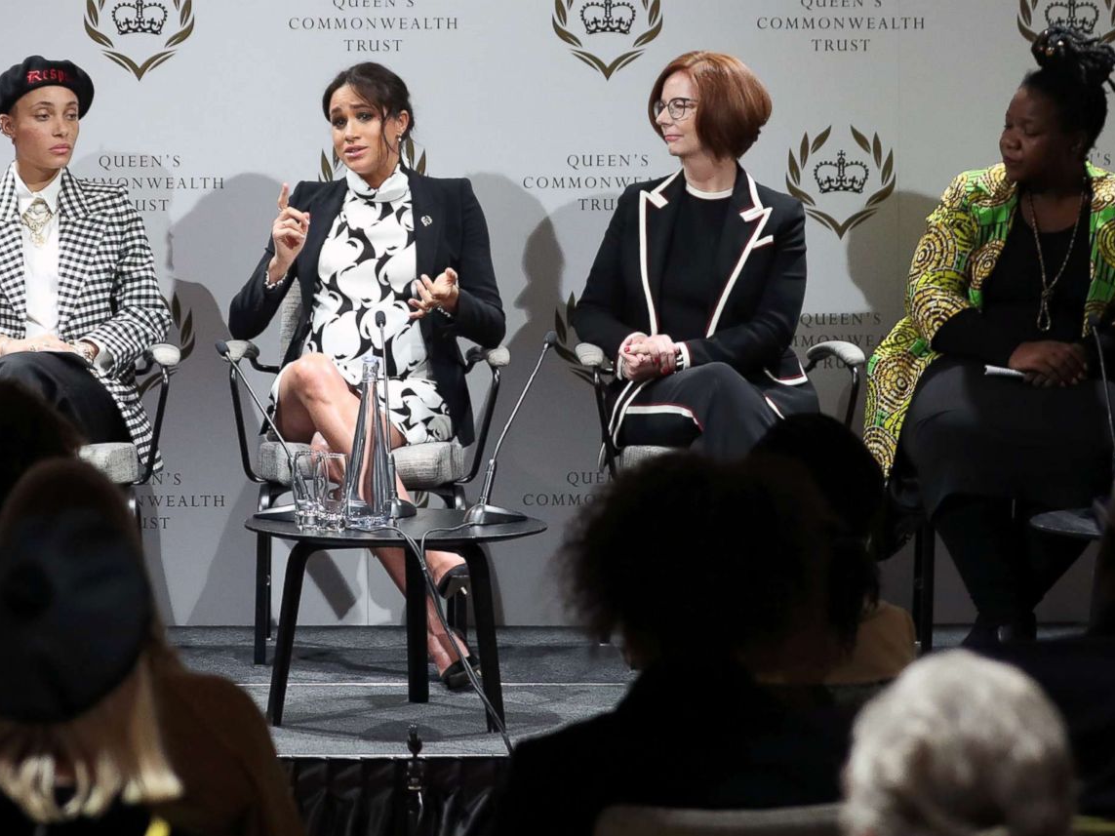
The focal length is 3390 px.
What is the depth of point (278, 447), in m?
7.441
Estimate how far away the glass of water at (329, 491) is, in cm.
706.6
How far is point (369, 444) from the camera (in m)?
7.035
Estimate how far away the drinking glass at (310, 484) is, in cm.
708.6
